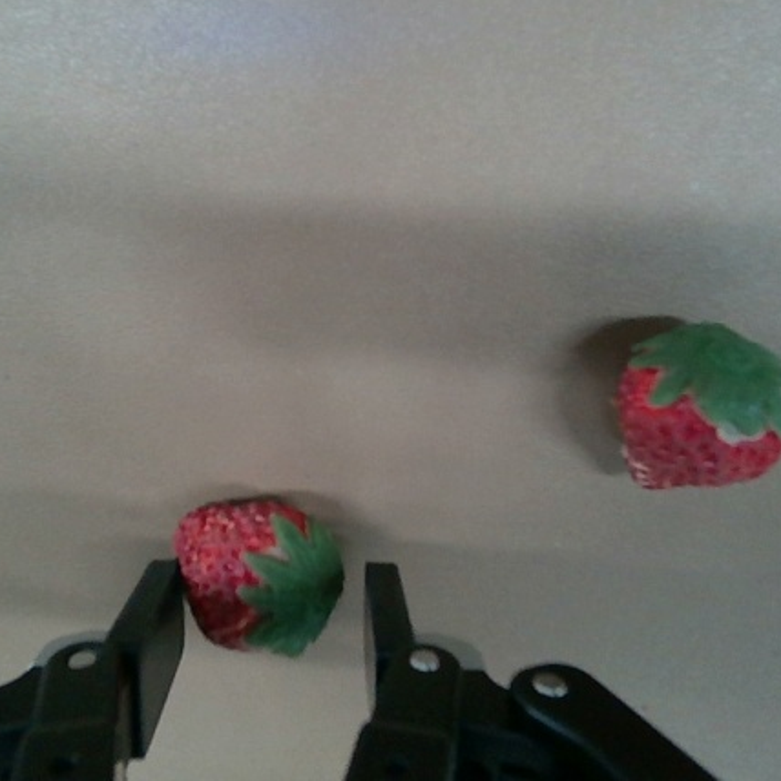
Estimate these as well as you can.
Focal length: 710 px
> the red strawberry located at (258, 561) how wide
3.4 cm
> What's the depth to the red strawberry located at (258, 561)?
14.6 cm
